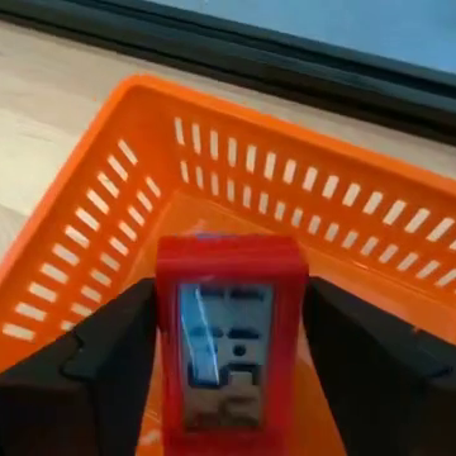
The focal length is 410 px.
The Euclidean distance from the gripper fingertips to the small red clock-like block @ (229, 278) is 0.021m.
